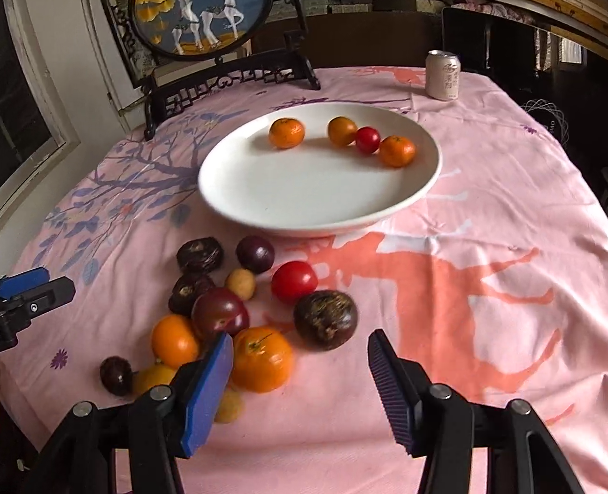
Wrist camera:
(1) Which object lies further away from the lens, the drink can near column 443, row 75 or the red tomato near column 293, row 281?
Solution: the drink can
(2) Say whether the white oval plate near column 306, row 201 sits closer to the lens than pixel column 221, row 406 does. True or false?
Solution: false
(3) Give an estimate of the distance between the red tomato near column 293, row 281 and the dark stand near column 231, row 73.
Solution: 56.3 cm
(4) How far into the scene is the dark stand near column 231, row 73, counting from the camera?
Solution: 54.7 cm
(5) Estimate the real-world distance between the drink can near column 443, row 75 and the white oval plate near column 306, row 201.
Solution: 37.6 cm
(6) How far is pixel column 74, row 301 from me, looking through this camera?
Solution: 24.1 cm
